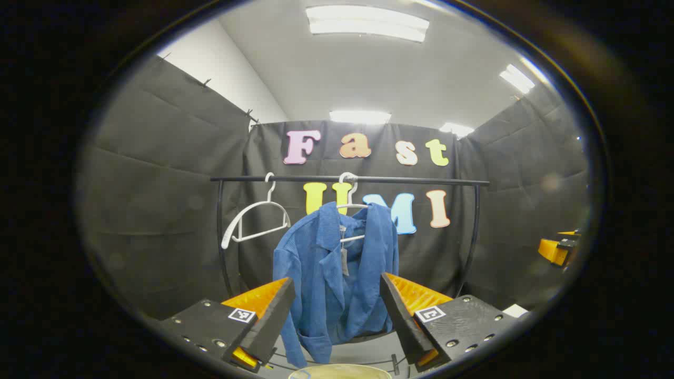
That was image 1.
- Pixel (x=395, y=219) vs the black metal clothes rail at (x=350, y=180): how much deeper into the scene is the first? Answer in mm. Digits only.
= 634
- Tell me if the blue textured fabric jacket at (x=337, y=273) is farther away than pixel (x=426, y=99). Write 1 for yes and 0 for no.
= 0
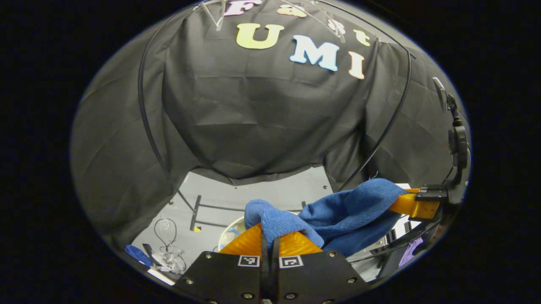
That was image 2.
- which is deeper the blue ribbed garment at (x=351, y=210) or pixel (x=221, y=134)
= pixel (x=221, y=134)
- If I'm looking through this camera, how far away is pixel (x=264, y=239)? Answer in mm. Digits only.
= 93
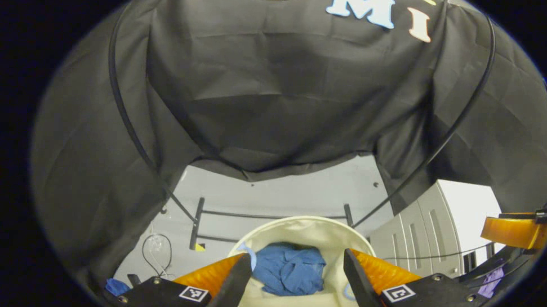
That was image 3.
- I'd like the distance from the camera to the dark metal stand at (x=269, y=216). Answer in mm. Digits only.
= 990
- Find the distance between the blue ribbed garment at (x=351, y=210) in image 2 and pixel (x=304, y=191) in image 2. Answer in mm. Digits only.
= 1249
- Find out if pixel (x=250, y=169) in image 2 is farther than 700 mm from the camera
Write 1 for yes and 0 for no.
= 1
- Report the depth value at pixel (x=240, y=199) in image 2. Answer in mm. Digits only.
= 1074
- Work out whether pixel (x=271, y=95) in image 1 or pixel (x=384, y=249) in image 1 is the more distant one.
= pixel (x=271, y=95) in image 1
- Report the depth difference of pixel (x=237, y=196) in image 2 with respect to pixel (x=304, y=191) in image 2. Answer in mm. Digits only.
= -226
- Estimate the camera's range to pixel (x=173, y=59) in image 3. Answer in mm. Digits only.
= 700
